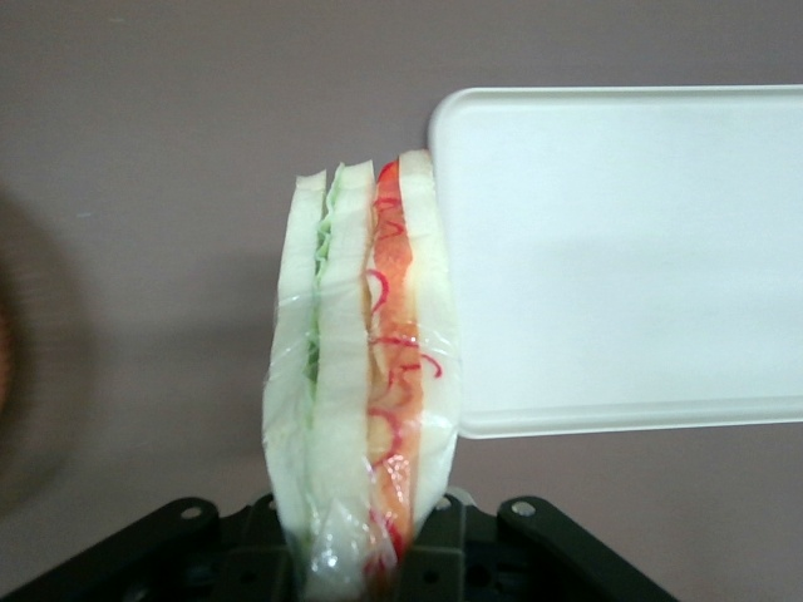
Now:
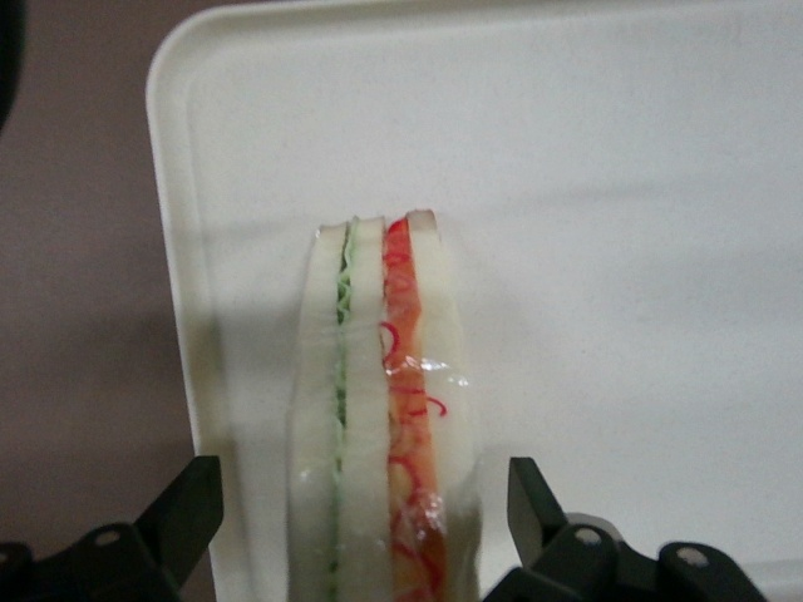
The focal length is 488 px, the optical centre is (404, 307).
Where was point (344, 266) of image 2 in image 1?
moved
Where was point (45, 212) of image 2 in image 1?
hidden
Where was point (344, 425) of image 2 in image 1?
moved
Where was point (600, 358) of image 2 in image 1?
[644, 281]
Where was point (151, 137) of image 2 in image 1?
[426, 147]
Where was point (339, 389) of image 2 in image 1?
moved
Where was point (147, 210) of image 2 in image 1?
hidden
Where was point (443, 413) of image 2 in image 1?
moved
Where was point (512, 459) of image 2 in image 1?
on the gripper
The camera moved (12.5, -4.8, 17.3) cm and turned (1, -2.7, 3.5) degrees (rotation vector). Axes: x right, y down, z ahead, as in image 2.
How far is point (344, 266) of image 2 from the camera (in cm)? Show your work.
Match in image 1: it moved, so can't triangulate
Estimated depth ≈ 17.8 cm
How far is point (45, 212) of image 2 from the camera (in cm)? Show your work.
Match in image 1: hidden, so can't triangulate
Estimated depth ≈ 19.8 cm
